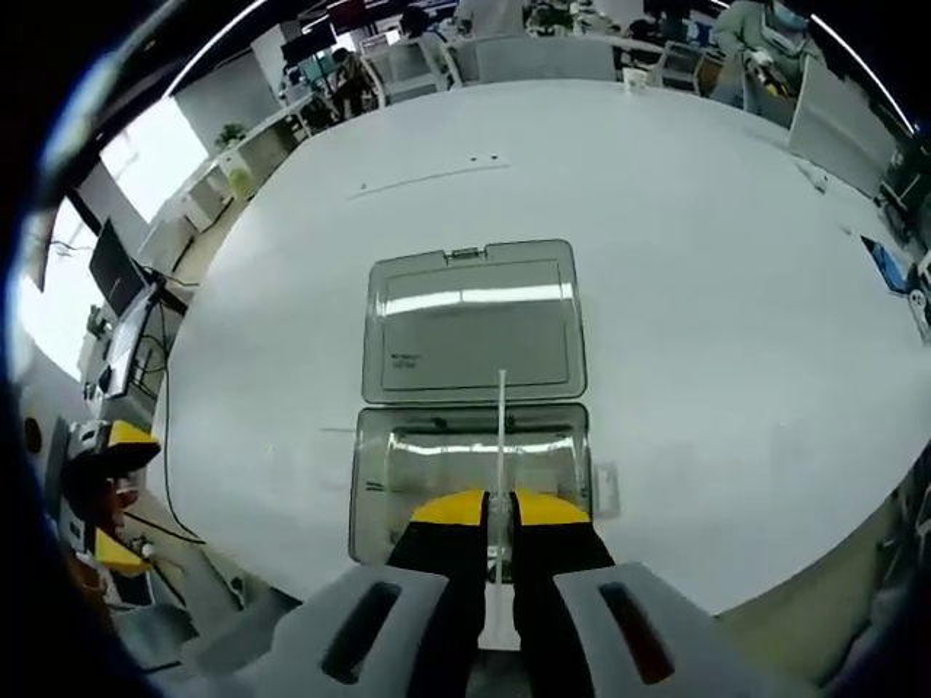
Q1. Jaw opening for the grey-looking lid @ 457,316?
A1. Around 11.6 cm, I'd say.

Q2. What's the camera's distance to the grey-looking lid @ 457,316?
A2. Roughly 23.0 cm.

